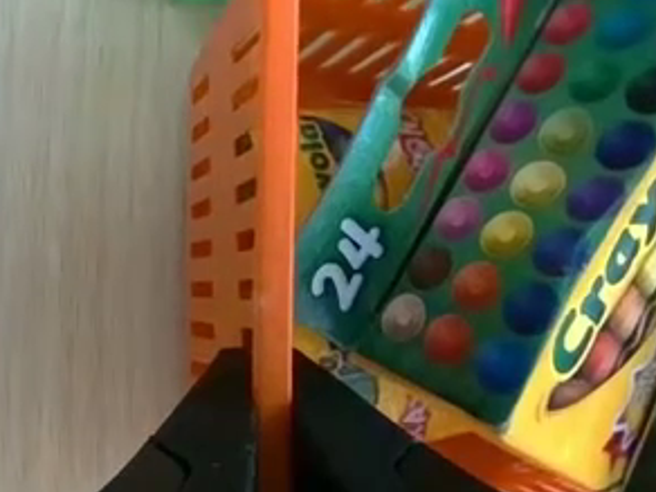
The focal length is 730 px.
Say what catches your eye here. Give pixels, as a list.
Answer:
- orange tray [263, 180]

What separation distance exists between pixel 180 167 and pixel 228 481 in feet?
0.355

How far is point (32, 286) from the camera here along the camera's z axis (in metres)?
0.140

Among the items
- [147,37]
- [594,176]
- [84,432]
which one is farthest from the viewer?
[147,37]

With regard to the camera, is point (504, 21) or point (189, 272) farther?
point (189, 272)

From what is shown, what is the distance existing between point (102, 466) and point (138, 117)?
0.247 feet

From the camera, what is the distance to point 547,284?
0.381ft

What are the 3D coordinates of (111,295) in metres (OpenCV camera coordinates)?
(-0.046, 0.010, 0.149)

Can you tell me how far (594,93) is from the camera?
0.403ft

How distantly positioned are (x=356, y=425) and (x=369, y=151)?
0.061 meters

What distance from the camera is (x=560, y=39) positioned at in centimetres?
12.8

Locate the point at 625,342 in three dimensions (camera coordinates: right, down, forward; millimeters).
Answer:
(47, 16, 128)

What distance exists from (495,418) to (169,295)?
2.97 inches

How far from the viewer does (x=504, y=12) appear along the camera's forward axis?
0.131m

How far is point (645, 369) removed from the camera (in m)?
0.133

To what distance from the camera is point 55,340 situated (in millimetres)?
141

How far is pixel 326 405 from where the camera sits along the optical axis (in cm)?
8.6

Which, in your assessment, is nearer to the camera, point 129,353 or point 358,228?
point 358,228
